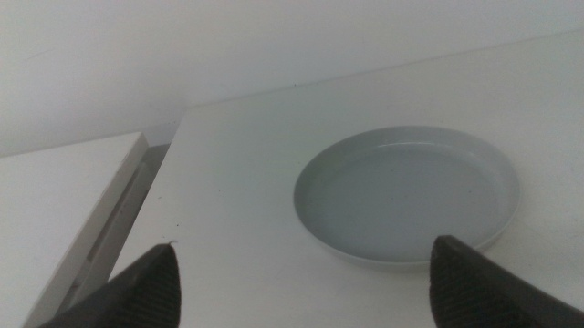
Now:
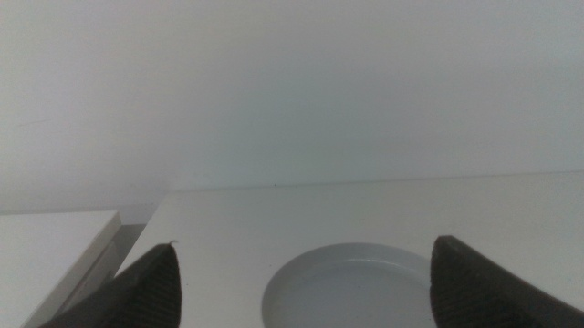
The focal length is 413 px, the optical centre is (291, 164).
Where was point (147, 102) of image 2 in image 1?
[145, 12]
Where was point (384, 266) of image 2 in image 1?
[418, 147]
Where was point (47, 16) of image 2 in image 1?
out of view
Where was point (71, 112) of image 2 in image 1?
[71, 37]
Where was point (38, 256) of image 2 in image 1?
[72, 184]
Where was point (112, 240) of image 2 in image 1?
[141, 162]
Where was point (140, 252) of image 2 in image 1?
[168, 168]
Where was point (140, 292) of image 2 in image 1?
on the gripper
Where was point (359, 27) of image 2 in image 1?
out of view
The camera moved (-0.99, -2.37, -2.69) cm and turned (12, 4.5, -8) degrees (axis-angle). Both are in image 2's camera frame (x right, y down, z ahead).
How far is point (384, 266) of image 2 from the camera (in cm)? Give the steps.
In image 1: (418, 147)
Lens distortion: small
Corrected for the turn = (418, 147) rotated by (-12, -4.5, 8) degrees = (380, 249)
Shift in y = 249 − 266 = -17 px
Pixels from centre = 249 − 164 = 85 px
Depth = (focal length × move down − pixels from centre × move ahead) / shift = (413 × (-2.37) − 85 × (-2.69)) / (-17) = (-978.81 − (-228.65)) / (-17) = -750.16 / (-17) = 44.1 cm
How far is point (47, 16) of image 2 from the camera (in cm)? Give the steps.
In image 1: out of view, so can't triangulate
Depth ≈ 55.7 cm
